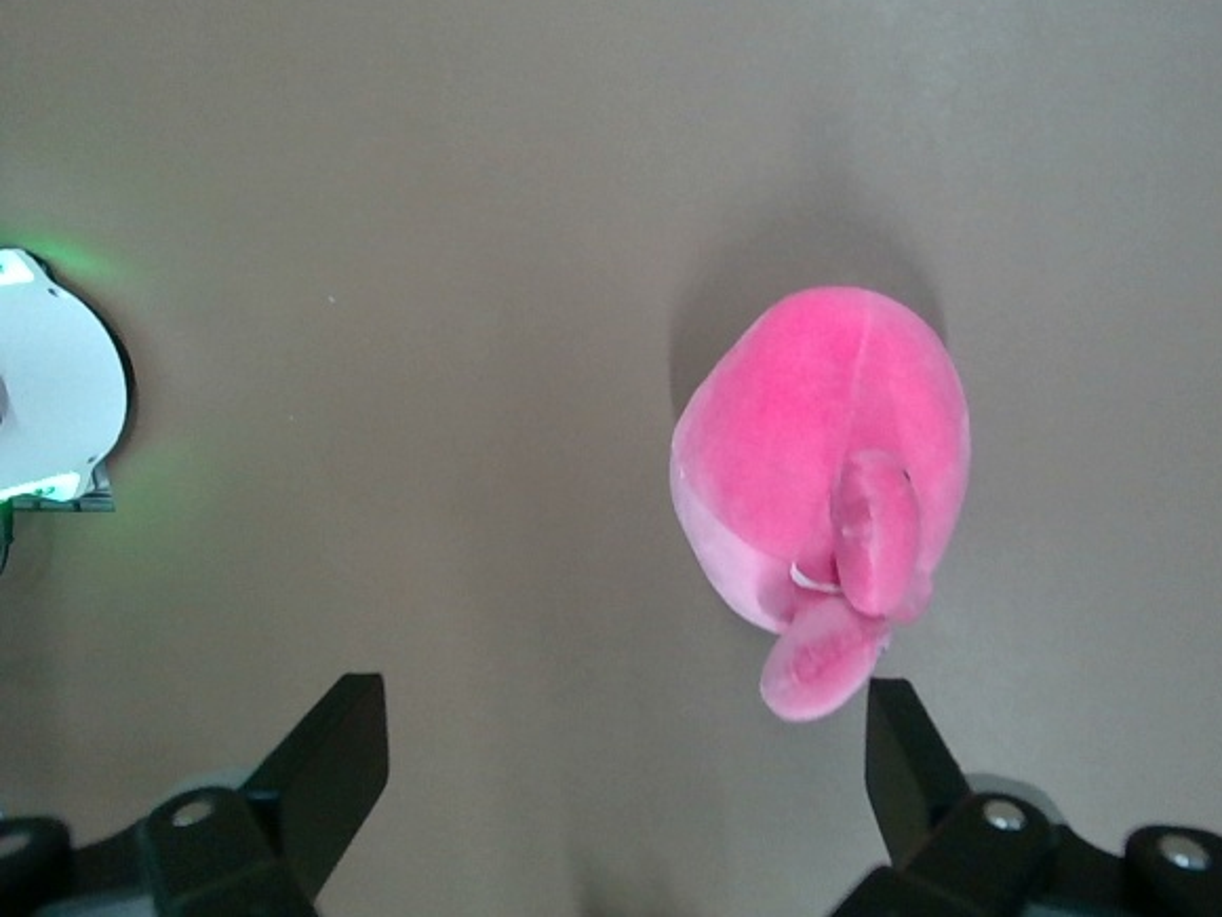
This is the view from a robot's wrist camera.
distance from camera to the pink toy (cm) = 35.9
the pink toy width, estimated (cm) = 14.6
